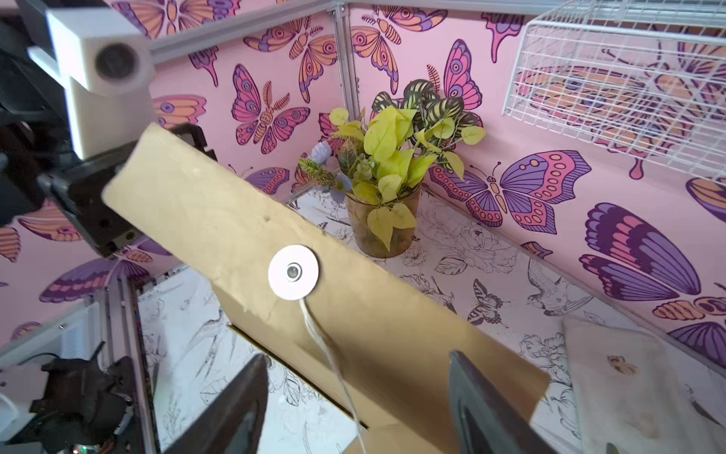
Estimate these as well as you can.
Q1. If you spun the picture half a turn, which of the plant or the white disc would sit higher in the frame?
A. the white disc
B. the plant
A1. A

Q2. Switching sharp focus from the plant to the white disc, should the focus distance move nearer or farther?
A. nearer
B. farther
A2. A

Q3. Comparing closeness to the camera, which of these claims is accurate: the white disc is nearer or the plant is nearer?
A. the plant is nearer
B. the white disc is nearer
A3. B

